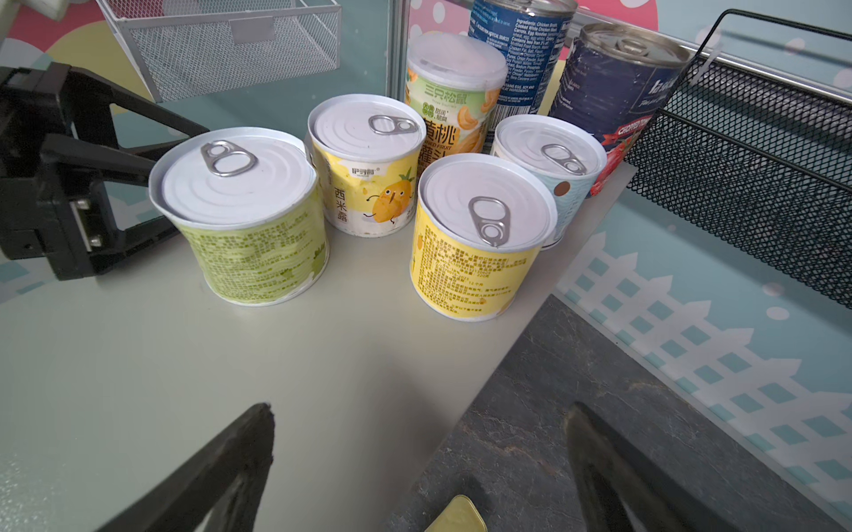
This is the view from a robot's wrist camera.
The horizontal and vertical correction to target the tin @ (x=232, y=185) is 8.8 centimeters left and 5.1 centimeters up.
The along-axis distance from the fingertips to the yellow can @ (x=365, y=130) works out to 14.2 centimeters.
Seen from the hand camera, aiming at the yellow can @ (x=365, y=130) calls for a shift up.
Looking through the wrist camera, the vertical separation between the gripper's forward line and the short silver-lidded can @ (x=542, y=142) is 5.9 centimeters up.
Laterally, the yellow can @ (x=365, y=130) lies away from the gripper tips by 3.2 centimeters left.
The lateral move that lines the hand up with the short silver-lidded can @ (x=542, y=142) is 8.9 centimeters right.
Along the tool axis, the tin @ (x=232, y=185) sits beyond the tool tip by 8.2 centimeters.
